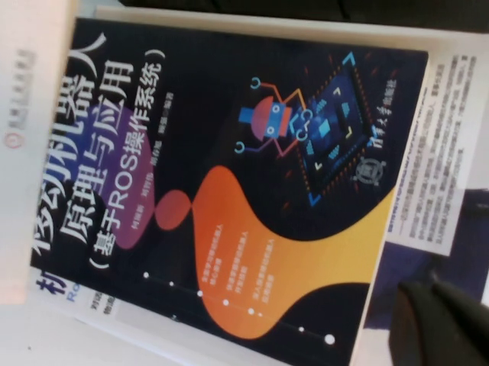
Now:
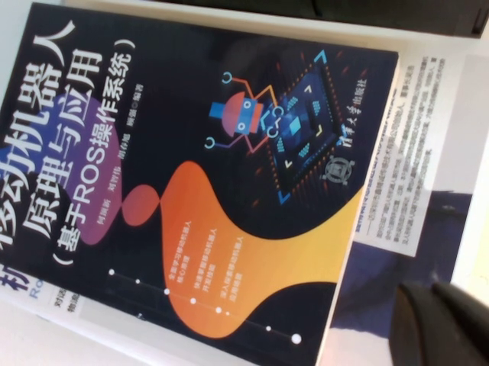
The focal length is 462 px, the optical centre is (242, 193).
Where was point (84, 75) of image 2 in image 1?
[116, 85]
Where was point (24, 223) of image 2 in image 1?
[61, 229]
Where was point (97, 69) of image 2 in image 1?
[129, 79]
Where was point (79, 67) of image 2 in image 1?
[112, 78]
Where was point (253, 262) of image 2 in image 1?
[285, 264]
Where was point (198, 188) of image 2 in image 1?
[229, 192]
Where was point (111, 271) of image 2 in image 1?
[146, 274]
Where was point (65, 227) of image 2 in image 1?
[101, 232]
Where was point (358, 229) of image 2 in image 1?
[391, 229]
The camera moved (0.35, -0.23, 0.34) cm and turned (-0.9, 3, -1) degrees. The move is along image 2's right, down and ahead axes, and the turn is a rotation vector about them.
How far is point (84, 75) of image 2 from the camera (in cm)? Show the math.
Match in image 1: (116, 85)
Lens distortion: small
Without the rotation = (116, 85) rotated by (0.9, -3, 1) degrees = (91, 73)
Parallax in x = 91 − 84 = 7 px, too small to triangulate
Estimated depth ≈ 29.8 cm
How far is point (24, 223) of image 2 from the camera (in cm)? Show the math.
Match in image 1: (61, 229)
Lens distortion: small
Without the rotation = (61, 229) rotated by (0.9, -3, 1) degrees = (32, 219)
Parallax in x = 32 − 24 = 8 px, too small to triangulate
Estimated depth ≈ 29.9 cm
